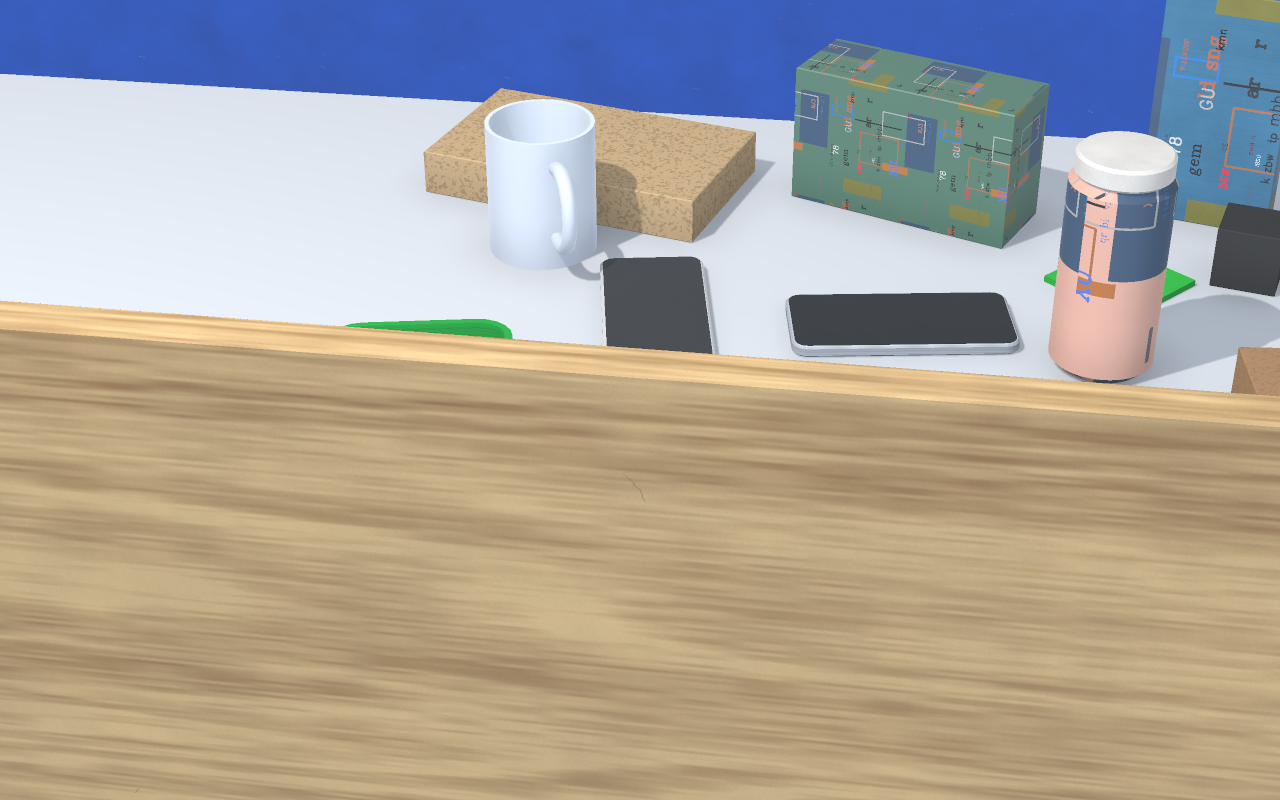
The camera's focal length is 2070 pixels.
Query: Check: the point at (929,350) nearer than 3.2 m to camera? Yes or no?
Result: Yes.
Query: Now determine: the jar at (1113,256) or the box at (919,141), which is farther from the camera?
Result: box
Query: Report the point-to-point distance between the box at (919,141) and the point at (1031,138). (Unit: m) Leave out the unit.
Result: 0.08
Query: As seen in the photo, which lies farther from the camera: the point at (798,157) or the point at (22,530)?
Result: point at (798,157)
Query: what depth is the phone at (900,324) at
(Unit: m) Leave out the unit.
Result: 1.36
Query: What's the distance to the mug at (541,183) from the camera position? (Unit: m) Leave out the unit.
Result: 1.41
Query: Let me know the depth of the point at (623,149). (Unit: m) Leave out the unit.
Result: 1.53
